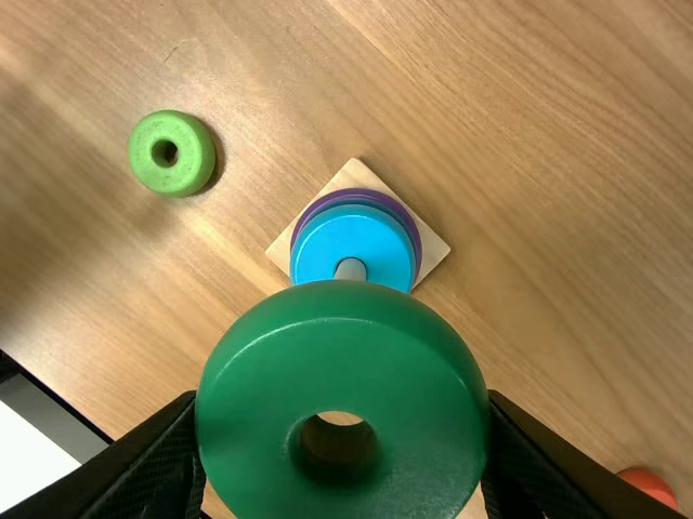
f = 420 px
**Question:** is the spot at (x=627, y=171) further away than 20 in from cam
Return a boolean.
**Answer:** false

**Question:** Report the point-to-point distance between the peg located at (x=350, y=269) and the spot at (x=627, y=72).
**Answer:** 8.3 in

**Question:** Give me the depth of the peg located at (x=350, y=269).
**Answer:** 7.7 in

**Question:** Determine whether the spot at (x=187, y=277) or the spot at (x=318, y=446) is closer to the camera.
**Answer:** the spot at (x=318, y=446)

